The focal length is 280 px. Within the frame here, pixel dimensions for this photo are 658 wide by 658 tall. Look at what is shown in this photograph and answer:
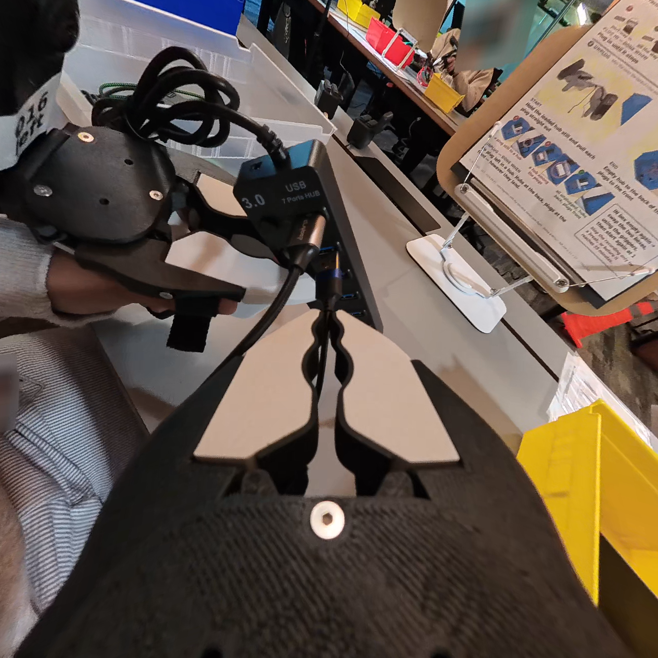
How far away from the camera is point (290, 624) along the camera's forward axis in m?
0.039

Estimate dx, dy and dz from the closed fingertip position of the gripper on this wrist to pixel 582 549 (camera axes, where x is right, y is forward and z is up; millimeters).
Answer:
(187, 58, -170)

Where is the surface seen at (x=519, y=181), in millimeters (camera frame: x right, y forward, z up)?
(267, 387, 207)

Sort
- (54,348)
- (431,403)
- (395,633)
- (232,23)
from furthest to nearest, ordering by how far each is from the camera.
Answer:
(232,23) > (54,348) > (431,403) > (395,633)

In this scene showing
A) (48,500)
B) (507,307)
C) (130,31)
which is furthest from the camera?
(507,307)

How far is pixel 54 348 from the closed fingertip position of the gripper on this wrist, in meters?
0.316

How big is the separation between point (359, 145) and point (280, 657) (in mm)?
822

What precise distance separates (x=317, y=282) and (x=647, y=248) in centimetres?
45.7

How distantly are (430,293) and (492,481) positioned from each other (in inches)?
18.09

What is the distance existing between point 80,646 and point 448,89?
7.384 feet

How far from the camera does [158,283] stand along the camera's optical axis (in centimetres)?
13.1

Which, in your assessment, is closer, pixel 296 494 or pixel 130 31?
pixel 296 494

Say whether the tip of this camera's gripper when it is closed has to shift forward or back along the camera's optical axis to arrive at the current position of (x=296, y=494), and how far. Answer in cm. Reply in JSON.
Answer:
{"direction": "forward", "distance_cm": 7.9}

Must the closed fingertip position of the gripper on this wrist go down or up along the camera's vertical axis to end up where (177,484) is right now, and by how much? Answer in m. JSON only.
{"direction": "down", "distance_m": 0.040}

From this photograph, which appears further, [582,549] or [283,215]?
[582,549]

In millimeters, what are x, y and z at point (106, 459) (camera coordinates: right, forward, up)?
(-221, 273, -130)

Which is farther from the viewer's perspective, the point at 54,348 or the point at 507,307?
the point at 507,307

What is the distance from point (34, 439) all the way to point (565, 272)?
620 mm

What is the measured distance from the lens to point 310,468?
24.1 centimetres

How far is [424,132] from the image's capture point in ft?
5.500

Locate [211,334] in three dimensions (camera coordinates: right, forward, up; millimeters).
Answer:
(-113, 265, -5)

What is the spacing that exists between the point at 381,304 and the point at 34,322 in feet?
1.403

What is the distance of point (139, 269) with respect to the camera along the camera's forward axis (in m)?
0.129

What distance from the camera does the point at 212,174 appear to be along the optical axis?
170 millimetres

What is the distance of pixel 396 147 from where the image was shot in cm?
219.6

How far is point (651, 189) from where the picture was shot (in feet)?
1.108

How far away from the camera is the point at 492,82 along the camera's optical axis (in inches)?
83.82
